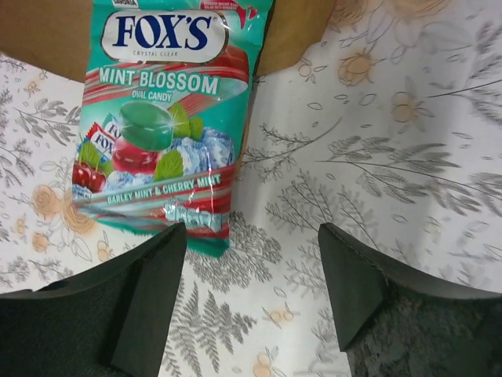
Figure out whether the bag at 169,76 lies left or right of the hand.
Left
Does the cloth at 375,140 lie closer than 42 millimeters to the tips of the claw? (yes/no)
No
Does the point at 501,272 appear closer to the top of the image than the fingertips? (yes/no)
No
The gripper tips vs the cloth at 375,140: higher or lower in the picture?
Lower
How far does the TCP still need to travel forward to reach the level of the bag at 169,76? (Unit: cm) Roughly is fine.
10 centimeters
